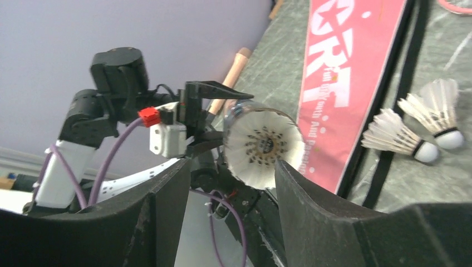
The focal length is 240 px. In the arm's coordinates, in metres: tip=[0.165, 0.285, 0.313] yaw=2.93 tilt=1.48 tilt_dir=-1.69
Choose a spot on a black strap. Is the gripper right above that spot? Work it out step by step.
Black strap: pixel (386, 158)
Going straight down, the gripper lands at: (403, 228)
Gap right in the picture ≈ 0.011 m (as if seen from straight overhead; perspective puts the point's pixel left of the landing spot)
Gap up in the picture ≈ 0.097 m
Picture right, in the arm's axes = (cos(yaw), sin(yaw)) = (cos(2.93), sin(2.93)) = (-0.978, 0.210)
Picture up, in the arm's axes = (-sin(yaw), cos(yaw)) = (-0.210, -0.978)
Move = gap right * picture right + gap up * picture up = 0.011 * (-0.978, 0.210) + 0.097 * (-0.210, -0.978) = (-0.031, -0.093) m
Goal = tip + move = (0.165, 0.285) + (-0.031, -0.093) = (0.134, 0.192) m
Distance to move = sqrt((-0.031)^2 + (-0.093)^2) = 0.098 m
Lined up (within 0.02 m)? 0.098 >= 0.02, so no
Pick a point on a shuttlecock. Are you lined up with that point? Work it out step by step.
Shuttlecock: pixel (389, 136)
Going straight down, the gripper lands at: (403, 228)
Gap right in the picture ≈ 0.034 m (as if seen from straight overhead; perspective puts the point's pixel left of the landing spot)
Gap up in the picture ≈ 0.108 m
Picture right, in the arm's axes = (cos(yaw), sin(yaw)) = (cos(2.93), sin(2.93)) = (-0.978, 0.210)
Picture up, in the arm's axes = (-sin(yaw), cos(yaw)) = (-0.210, -0.978)
Move = gap right * picture right + gap up * picture up = 0.034 * (-0.978, 0.210) + 0.108 * (-0.210, -0.978) = (-0.056, -0.098) m
Goal = tip + move = (0.165, 0.285) + (-0.056, -0.098) = (0.109, 0.187) m
Distance to move = sqrt((-0.056)^2 + (-0.098)^2) = 0.113 m
Lined up (within 0.02 m)? 0.113 >= 0.02, so no
